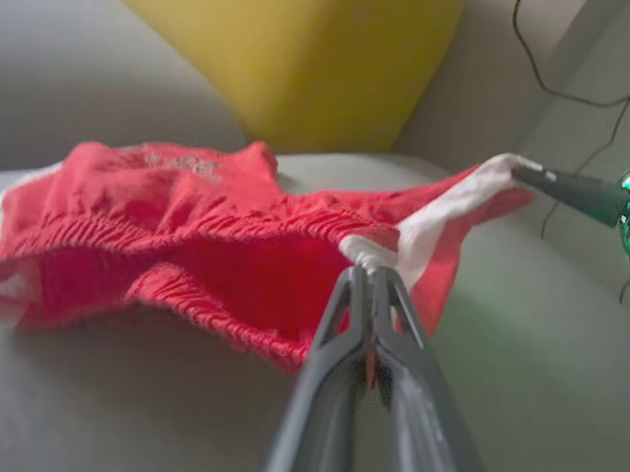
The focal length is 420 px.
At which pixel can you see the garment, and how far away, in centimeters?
[160,234], 17.8 centimeters

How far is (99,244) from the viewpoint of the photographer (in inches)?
6.85

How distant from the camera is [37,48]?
1.462 feet

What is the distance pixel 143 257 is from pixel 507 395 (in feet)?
0.839

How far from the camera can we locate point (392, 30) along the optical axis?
2.120ft

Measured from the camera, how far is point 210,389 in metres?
0.203

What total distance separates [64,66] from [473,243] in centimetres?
46.7

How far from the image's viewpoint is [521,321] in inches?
14.55

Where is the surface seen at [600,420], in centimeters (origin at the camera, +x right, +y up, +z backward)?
(23.9, -15.7, -32.0)

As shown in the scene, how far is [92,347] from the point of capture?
0.199 m

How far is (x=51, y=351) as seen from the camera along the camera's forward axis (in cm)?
19.0

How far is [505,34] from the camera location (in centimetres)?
68.5

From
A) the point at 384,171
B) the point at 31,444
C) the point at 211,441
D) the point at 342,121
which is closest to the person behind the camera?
the point at 31,444

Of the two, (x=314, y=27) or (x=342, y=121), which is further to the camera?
(x=342, y=121)

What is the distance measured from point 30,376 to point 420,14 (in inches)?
27.31

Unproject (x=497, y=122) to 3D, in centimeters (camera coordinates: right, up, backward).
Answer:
(33.3, 20.8, -73.3)

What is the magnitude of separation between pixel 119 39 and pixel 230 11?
0.169 metres

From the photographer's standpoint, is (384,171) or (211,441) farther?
(384,171)
